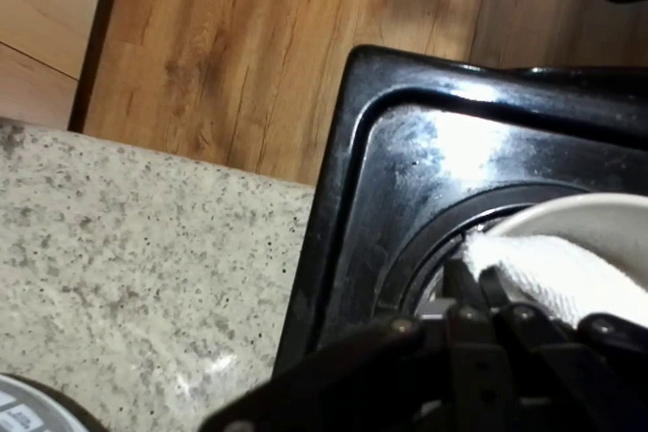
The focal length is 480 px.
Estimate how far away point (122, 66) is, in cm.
130.3
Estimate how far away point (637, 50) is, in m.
1.196
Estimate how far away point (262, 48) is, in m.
1.283
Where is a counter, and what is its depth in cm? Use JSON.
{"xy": [185, 263], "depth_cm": 33.3}
